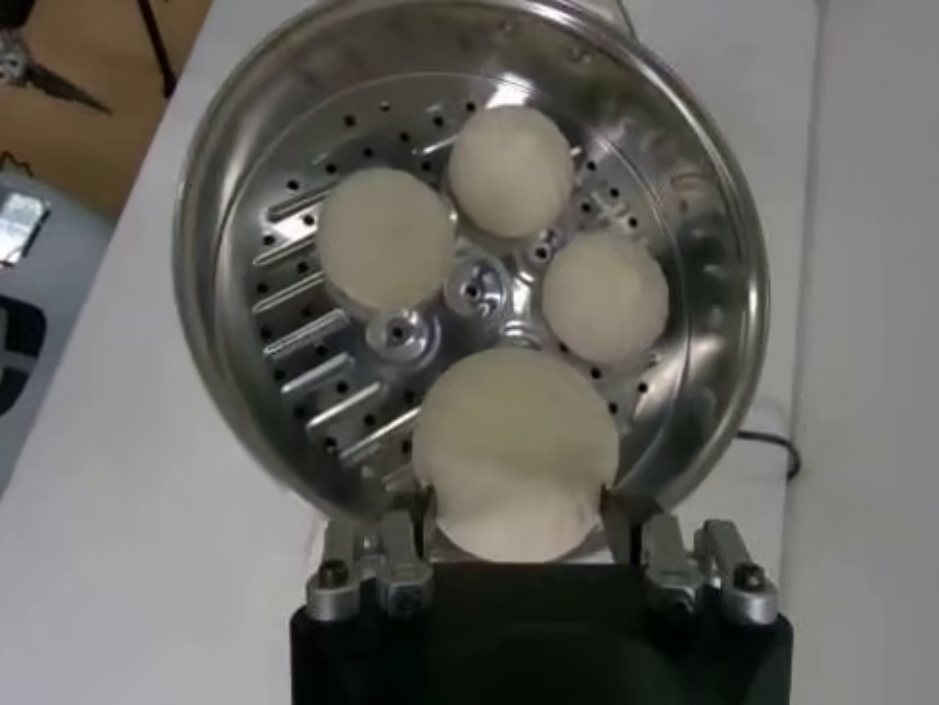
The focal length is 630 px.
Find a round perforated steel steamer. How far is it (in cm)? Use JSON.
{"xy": [353, 94], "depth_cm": 37.4}
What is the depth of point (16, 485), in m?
0.417
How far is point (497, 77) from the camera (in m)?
0.390
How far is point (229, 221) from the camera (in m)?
0.320
